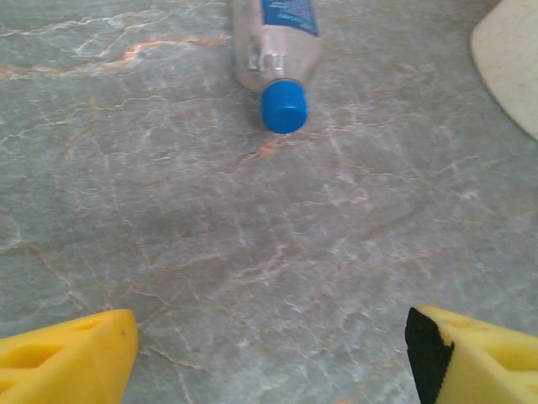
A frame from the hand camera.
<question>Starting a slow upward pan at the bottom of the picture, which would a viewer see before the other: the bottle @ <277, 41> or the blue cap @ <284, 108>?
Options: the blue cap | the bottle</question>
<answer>the blue cap</answer>
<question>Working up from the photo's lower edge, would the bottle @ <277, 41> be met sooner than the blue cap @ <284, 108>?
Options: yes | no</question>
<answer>no</answer>
